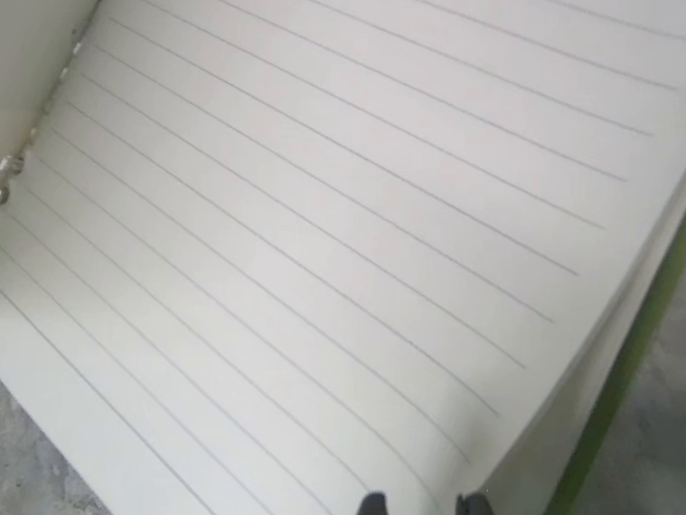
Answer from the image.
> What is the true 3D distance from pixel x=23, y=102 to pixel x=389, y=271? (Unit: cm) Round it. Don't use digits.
eleven centimetres
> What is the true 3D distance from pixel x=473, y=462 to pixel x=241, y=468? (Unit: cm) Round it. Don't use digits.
five centimetres
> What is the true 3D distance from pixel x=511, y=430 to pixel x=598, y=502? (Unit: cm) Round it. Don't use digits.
two centimetres
